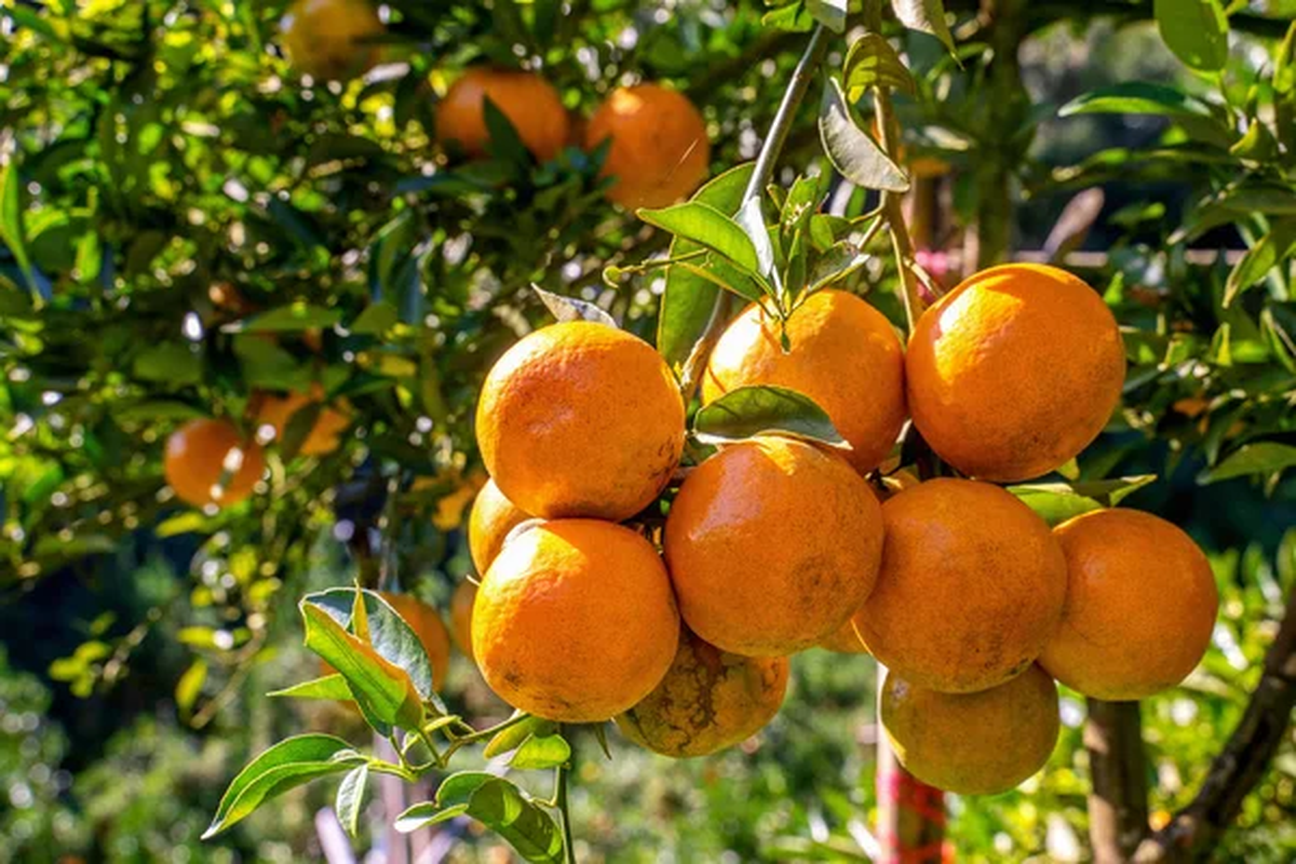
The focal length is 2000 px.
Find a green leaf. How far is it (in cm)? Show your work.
Pixel: (690, 284)
Endpoints: (668, 363), (739, 165)
Apparent span = √((739 − 668)² + (363 − 165)²) = 210 px
Actual span ≈ 7.2 cm
Depth = focal length × actual span ÷ apparent span = 2000 × 7.2 ÷ 210 = 68.6 cm
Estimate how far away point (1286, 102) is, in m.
0.77
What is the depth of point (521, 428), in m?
0.63
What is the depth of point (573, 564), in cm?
61.2
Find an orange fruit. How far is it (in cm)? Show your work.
Pixel: (1014, 372)
Endpoints: (929, 443), (1100, 299)
Apparent span = √((1100 − 929)² + (443 − 299)²) = 224 px
Actual span ≈ 7.2 cm
Depth = focal length × actual span ÷ apparent span = 2000 × 7.2 ÷ 224 = 64.3 cm
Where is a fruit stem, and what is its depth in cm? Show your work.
Pixel: (754, 193)
Endpoints: (685, 400), (819, 24)
Apparent span = √((819 − 685)² + (400 − 24)²) = 399 px
Actual span ≈ 13.2 cm
Depth = focal length × actual span ÷ apparent span = 2000 × 13.2 ÷ 399 = 66.2 cm
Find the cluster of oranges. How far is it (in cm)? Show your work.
Pixel: (828, 532)
Endpoints: (471, 532), (1204, 558)
Apparent span = √((1204 − 471)² + (558 − 532)²) = 733 px
Actual span ≈ 23.4 cm
Depth = focal length × actual span ÷ apparent span = 2000 × 23.4 ÷ 733 = 63.8 cm
